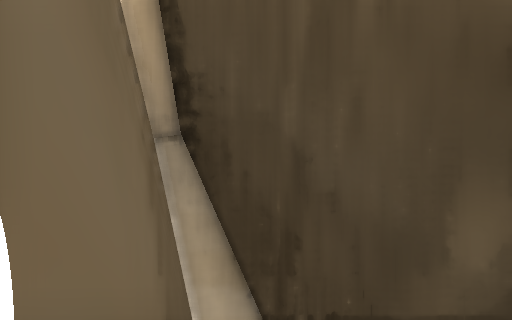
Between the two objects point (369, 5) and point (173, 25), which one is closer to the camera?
point (369, 5)

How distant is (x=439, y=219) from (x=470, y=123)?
0.122 ft

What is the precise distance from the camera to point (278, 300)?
0.888 ft

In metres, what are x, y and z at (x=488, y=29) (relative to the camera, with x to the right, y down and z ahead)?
(0.066, -0.037, 0.064)

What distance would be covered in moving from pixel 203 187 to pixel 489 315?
1.925 feet

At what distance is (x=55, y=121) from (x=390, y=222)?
12.3 centimetres

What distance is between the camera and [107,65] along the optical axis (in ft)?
0.235

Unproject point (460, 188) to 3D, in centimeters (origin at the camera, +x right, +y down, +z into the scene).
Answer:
(7.1, 1.0, 7.8)

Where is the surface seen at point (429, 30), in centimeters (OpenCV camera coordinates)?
(5.9, -4.4, 7.6)

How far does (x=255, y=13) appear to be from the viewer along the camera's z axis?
177mm

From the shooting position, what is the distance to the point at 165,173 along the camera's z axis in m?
0.668

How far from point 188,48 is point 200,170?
0.310 meters

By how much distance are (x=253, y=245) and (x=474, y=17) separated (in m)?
0.305

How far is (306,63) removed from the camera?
0.445 ft

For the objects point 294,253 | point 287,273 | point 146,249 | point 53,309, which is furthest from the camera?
point 287,273

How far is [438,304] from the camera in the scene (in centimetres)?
9.4

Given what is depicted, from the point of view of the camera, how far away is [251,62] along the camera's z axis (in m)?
0.201

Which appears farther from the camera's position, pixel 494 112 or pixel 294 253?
pixel 294 253

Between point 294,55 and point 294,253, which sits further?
point 294,253

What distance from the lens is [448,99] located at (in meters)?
0.076

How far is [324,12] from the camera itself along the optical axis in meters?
0.115

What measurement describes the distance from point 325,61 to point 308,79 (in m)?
0.017

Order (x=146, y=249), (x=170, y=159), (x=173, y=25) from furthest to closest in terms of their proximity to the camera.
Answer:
(x=170, y=159), (x=173, y=25), (x=146, y=249)
